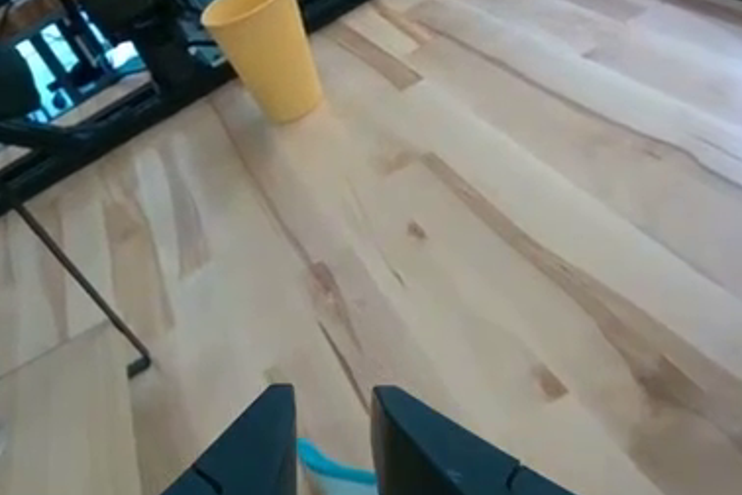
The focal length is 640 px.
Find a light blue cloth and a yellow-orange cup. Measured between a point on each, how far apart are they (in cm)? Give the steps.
Light blue cloth: pixel (344, 482), depth ≈ 30.7 cm
Yellow-orange cup: pixel (254, 20), depth ≈ 51.1 cm
Offset in the image plane ≈ 31.6 cm
Depth offset = 51.1 - 30.7 = 20.4 cm
Straight-line distance = √(offset in the image plane² + depth offset²) = √(31.6² + 20.4²) = 37.6 cm
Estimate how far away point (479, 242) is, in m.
0.39
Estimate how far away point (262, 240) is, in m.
0.48
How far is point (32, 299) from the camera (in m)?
0.56
